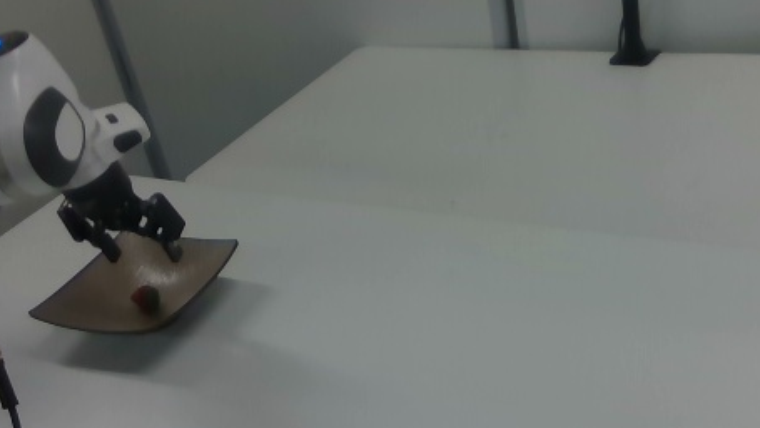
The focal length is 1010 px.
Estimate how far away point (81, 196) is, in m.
1.18
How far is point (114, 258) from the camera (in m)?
1.32
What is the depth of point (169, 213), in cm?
124.4
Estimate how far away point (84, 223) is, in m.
1.30
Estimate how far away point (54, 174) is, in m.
1.04
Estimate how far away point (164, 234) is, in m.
1.26
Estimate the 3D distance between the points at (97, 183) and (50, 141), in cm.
15.6
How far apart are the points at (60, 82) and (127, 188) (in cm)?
16.5
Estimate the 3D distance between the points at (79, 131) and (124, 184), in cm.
14.0
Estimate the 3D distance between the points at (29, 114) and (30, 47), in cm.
8.3
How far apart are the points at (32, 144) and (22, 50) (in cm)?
10.9
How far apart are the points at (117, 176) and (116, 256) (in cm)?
16.3
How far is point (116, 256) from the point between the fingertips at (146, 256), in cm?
4.3
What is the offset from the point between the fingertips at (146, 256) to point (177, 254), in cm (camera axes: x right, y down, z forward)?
4.8, -0.2, -2.9
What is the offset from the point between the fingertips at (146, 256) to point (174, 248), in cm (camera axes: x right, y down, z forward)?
4.6, -1.0, -3.9
